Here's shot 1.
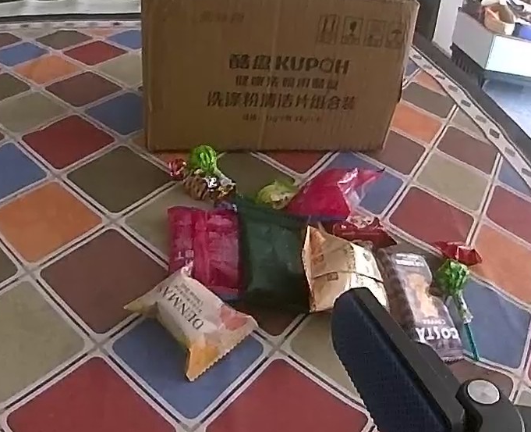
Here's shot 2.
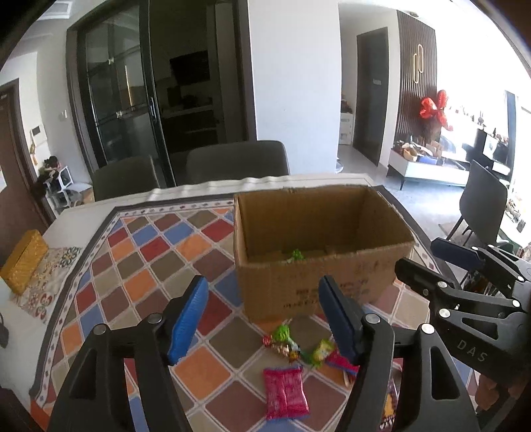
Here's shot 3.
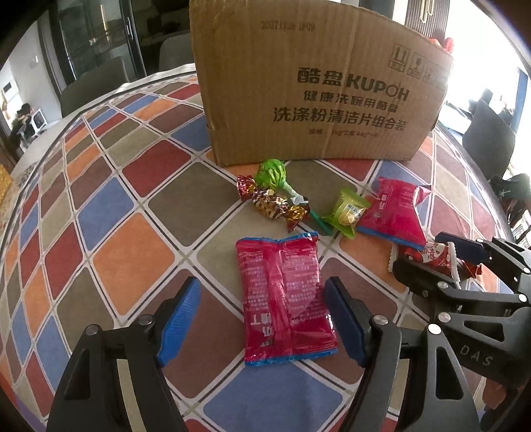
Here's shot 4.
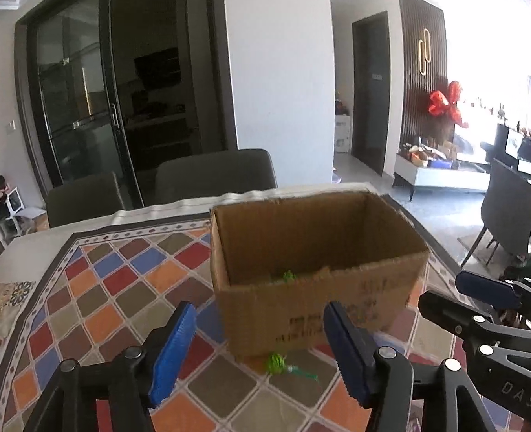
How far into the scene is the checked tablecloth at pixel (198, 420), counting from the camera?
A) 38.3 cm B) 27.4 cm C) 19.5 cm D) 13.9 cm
C
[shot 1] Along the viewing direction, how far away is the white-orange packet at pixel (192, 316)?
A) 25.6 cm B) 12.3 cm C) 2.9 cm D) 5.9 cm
A
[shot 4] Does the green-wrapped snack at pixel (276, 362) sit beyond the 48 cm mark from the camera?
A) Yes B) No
B
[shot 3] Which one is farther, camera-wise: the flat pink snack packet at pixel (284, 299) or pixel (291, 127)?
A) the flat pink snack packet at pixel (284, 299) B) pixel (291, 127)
B
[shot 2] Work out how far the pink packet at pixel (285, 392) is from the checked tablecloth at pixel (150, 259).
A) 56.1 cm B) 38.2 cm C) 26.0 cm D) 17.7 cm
B
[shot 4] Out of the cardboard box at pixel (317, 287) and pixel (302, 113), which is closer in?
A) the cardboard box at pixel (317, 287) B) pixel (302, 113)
A
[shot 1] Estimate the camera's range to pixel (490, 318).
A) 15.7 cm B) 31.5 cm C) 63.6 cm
B
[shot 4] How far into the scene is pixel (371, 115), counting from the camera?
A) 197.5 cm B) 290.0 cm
B
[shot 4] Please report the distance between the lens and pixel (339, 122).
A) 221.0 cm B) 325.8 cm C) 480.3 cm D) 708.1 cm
B
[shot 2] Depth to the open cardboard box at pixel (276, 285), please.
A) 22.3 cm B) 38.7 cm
A
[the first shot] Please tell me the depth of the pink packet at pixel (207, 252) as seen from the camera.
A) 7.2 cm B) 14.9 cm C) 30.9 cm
C
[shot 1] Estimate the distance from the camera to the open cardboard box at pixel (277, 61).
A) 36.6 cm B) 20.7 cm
A
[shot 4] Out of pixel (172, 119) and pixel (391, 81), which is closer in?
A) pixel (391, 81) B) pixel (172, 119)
A
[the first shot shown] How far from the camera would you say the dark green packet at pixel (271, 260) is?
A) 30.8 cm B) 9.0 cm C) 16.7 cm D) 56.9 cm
A
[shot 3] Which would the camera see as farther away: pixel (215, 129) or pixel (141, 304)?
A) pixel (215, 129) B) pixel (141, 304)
A
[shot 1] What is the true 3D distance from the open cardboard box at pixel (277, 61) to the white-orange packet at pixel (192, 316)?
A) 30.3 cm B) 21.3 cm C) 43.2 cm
B
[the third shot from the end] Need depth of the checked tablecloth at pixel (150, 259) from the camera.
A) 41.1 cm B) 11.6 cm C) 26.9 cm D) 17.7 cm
A
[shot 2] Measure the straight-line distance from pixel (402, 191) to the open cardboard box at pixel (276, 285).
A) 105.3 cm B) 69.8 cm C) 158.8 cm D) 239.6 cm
D
